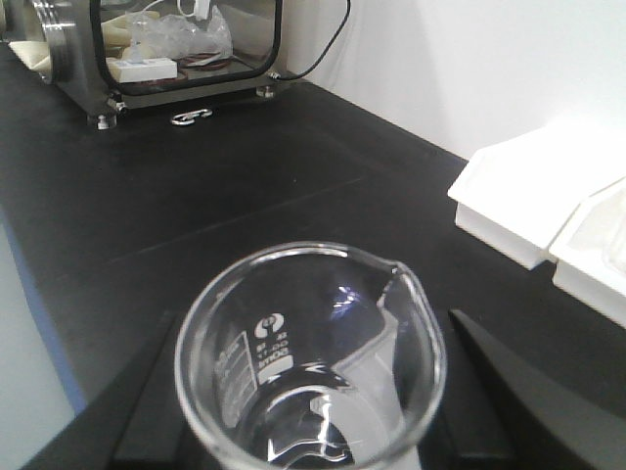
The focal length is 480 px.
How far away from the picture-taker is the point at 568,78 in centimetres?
75.4

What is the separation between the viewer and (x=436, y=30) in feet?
2.994

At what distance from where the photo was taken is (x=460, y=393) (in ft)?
0.290

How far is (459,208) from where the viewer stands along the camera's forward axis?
71.7 centimetres

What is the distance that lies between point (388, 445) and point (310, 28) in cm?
120.5

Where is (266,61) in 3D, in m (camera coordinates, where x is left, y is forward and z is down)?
(0.101, 1.070, -0.348)

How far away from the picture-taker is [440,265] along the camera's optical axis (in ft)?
2.129

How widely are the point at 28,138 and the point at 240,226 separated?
0.498m

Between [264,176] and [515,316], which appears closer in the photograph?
[515,316]

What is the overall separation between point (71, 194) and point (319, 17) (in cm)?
70.5

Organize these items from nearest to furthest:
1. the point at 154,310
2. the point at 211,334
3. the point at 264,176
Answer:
the point at 211,334, the point at 154,310, the point at 264,176

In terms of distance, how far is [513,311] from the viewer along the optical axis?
0.587 metres

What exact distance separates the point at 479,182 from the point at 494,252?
107mm

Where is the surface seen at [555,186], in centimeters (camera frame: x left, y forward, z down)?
(-37.5, 75.2, -5.0)

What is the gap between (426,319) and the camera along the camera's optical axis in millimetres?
106

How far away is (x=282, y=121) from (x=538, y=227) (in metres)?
0.579

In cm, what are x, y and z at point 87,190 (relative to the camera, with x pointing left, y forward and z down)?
(35.2, 76.2, -4.5)

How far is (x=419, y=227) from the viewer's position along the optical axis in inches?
28.58

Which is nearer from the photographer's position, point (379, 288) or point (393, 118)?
point (379, 288)

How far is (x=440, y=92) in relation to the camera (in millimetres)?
945

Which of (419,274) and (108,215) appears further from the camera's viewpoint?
(108,215)

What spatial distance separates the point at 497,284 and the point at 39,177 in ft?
2.331

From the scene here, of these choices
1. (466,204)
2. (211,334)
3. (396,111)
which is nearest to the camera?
(211,334)
